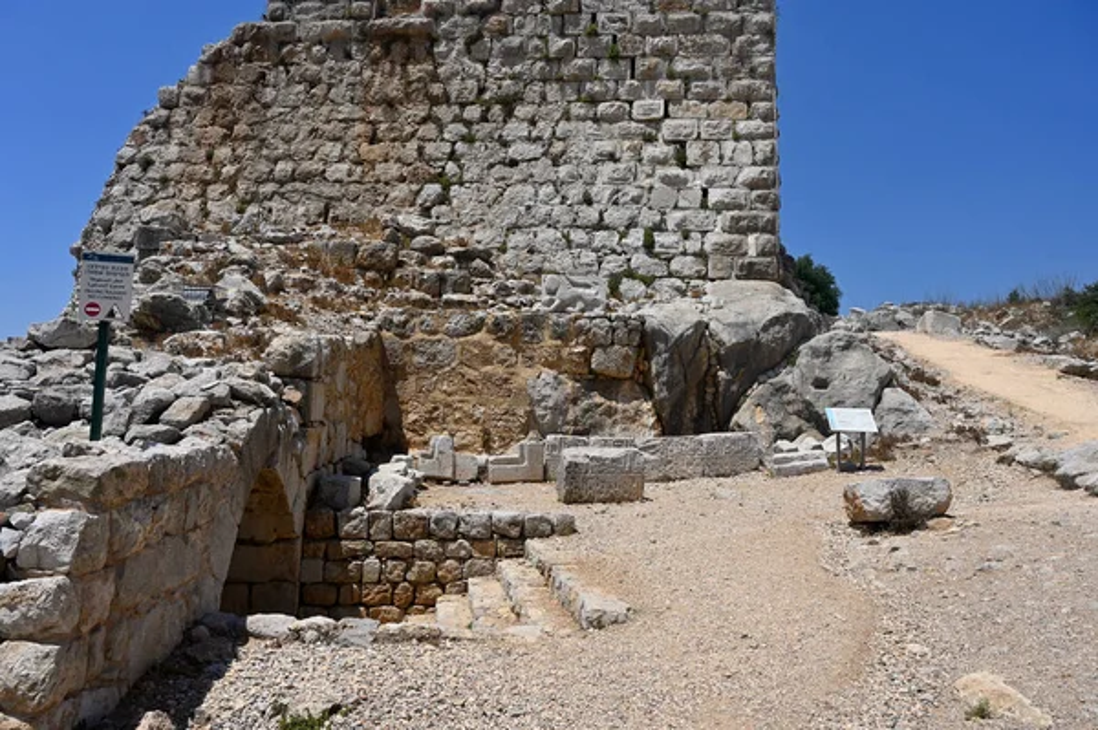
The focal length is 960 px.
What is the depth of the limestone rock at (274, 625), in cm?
576.6
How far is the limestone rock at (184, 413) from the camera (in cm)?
591.0
